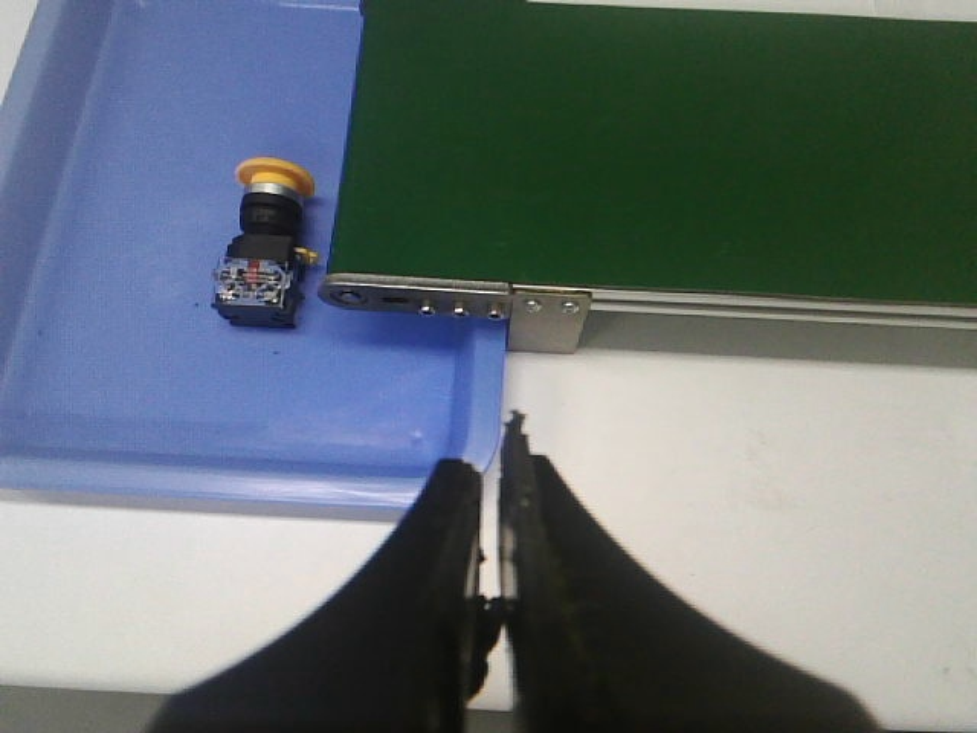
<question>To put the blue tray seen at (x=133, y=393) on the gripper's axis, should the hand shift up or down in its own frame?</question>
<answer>down</answer>
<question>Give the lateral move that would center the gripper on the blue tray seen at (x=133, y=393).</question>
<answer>left by 16.6 cm</answer>
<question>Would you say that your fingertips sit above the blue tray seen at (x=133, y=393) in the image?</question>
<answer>no</answer>
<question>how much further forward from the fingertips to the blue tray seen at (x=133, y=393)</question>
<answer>23.3 cm</answer>
